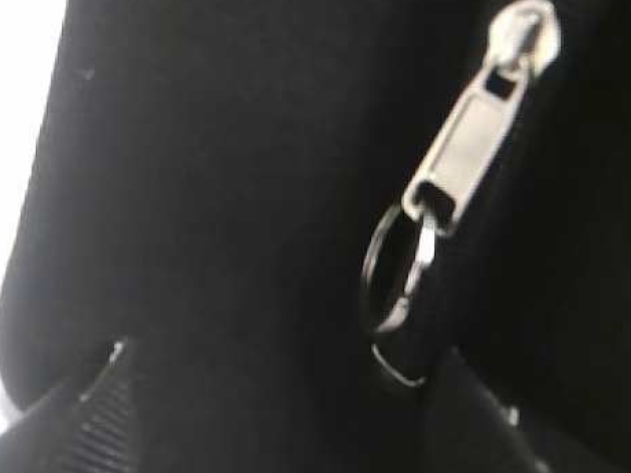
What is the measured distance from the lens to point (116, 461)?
102 millimetres

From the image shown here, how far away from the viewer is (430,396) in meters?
0.12

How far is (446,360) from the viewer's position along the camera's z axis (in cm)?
11.1

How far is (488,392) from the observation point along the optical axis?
0.325 ft

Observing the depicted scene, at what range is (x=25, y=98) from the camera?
0.23 metres

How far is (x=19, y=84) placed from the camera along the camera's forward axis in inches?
9.39

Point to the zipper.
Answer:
(479, 132)

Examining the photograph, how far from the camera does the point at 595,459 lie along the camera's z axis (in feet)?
0.28

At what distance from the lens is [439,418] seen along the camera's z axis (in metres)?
0.11
